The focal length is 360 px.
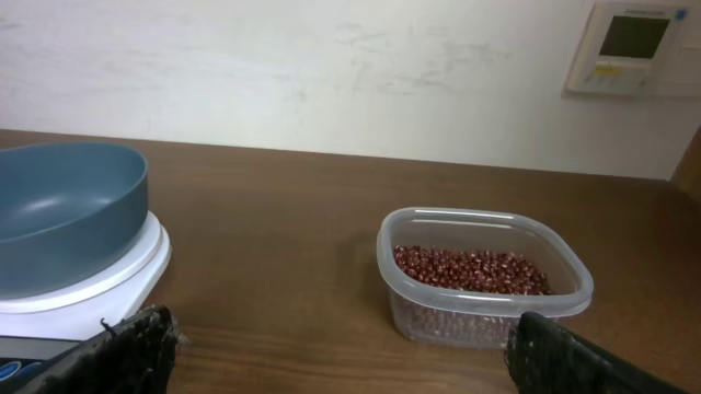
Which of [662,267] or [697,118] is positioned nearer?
[662,267]

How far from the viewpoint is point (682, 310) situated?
1.142ft

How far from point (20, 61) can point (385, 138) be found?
2.013 feet

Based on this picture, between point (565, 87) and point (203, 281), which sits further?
point (565, 87)

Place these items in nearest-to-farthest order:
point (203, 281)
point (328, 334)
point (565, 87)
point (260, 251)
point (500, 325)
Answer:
point (500, 325) < point (328, 334) < point (203, 281) < point (260, 251) < point (565, 87)

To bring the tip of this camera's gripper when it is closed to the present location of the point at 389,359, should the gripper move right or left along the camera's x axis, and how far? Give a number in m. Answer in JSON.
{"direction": "right", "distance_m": 0.033}

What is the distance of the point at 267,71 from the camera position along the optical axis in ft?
1.87

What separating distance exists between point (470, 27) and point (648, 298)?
41.0 centimetres

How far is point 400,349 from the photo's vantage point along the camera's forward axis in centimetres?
29.0

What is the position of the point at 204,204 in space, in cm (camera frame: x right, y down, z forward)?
(-18.5, 1.0, 45.9)

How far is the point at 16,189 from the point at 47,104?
0.39 m

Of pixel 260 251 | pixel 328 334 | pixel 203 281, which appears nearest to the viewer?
pixel 328 334

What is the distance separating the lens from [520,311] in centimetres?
24.2

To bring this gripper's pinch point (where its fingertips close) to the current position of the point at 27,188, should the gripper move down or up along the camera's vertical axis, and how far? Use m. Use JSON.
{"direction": "up", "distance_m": 0.042}

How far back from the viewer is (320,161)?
601 millimetres

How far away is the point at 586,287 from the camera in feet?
0.84

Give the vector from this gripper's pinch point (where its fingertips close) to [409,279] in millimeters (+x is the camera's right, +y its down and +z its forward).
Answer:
(44, 24, 158)

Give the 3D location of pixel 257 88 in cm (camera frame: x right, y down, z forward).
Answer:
(-14.7, -17.8, 58.2)

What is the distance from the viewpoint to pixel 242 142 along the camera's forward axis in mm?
630

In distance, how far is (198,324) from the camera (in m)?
0.30

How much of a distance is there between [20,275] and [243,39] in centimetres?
43.3

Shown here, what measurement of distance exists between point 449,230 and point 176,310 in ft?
0.84

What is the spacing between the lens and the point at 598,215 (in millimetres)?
505

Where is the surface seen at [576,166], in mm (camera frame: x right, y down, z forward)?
(405, -52, 623)

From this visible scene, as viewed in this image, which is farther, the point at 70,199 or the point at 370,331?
the point at 70,199

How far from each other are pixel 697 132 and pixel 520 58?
333mm

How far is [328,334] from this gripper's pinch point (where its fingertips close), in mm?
219
